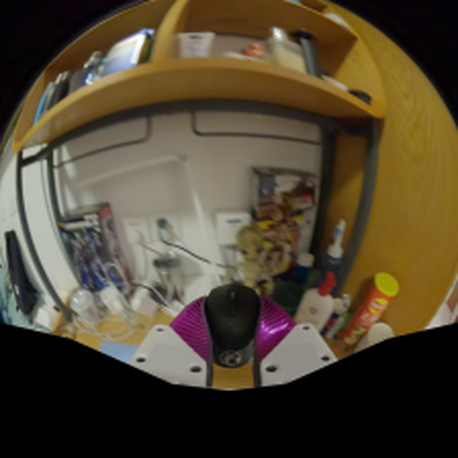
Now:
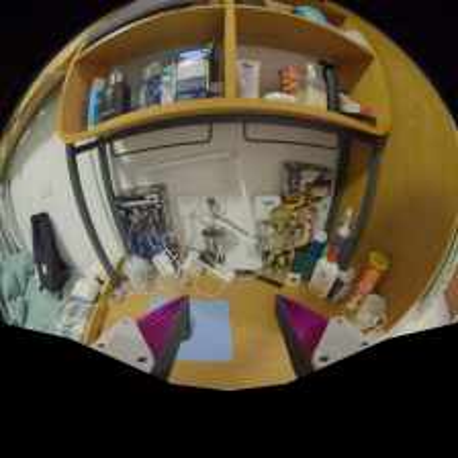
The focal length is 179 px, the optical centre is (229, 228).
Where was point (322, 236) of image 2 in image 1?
[306, 259]
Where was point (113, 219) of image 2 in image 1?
[62, 244]
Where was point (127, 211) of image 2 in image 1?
[70, 235]
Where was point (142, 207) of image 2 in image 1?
[82, 230]
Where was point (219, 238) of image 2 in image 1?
[174, 269]
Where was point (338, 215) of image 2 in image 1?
[326, 231]
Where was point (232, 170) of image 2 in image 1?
[186, 182]
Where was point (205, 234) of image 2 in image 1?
[157, 264]
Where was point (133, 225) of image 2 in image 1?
[77, 252]
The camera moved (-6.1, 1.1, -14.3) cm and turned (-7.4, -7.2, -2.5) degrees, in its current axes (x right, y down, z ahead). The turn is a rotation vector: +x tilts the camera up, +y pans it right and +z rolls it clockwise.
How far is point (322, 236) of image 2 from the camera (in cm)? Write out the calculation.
Same point in image 1: (306, 259)
Lens distortion: too large to triangulate
Depth ~ 60.9 cm
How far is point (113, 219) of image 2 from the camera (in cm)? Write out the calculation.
Same point in image 1: (62, 244)
Lens distortion: too large to triangulate
Depth ~ 63.2 cm
